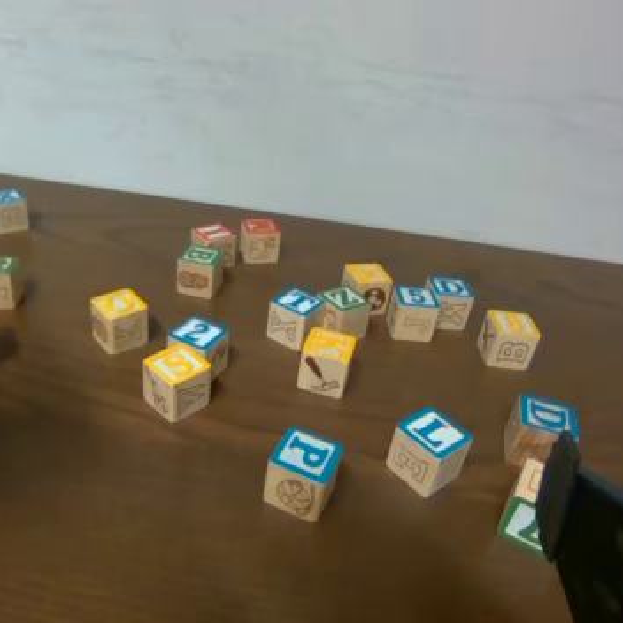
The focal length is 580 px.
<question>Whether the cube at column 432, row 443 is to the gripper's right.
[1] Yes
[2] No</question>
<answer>[1]</answer>
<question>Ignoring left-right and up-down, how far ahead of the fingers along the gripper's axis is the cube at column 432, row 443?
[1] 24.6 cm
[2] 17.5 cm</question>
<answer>[2]</answer>
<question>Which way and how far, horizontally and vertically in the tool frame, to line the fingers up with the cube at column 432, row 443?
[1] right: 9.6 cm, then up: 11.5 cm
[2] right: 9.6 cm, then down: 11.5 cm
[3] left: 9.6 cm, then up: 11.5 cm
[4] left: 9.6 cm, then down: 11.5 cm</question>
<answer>[2]</answer>
